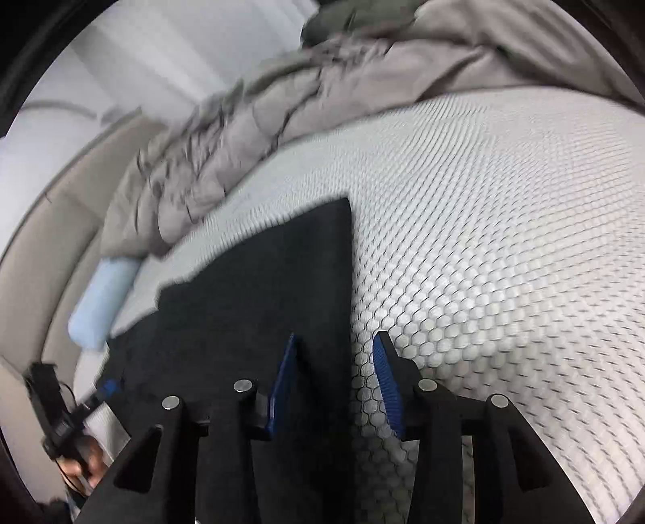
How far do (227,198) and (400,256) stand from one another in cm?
47.9

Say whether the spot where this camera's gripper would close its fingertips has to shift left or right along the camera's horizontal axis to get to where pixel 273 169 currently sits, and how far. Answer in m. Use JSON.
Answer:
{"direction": "left", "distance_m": 0.108}

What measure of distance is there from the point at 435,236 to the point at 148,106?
2.310 metres

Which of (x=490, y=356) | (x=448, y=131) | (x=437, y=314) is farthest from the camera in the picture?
(x=448, y=131)

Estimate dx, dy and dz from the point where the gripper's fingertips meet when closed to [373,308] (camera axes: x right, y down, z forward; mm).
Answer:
(31, -14, 32)

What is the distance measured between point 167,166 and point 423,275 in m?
0.824

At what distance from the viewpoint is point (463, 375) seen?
0.354 feet

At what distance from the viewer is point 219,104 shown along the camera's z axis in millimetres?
592

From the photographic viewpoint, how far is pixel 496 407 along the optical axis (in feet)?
0.196

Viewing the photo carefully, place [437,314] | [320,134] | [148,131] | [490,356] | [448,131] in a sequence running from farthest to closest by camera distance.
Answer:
[148,131] > [320,134] > [448,131] > [437,314] > [490,356]

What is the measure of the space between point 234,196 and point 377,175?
1.197 ft

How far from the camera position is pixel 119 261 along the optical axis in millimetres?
664

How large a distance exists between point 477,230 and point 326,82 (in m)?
0.465

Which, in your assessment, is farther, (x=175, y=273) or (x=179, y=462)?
(x=175, y=273)

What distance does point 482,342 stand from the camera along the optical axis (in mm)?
112

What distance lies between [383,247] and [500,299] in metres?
0.096

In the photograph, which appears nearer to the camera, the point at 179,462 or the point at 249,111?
the point at 179,462

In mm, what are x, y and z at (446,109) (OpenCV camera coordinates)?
(176, -242, 272)

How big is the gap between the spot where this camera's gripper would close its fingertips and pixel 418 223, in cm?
11.9

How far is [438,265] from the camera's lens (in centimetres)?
15.3

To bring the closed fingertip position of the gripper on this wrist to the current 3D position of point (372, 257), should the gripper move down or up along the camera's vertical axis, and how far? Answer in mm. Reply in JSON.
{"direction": "up", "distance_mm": 50}

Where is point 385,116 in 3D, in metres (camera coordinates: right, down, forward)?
(0.101, -0.270, 0.351)

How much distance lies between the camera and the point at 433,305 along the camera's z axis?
14.0cm

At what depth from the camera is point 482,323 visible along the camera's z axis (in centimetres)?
11.8

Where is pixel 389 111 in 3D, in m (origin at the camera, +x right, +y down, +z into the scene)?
(0.111, -0.284, 0.353)

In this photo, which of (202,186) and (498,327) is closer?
(498,327)

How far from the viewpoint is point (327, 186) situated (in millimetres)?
295
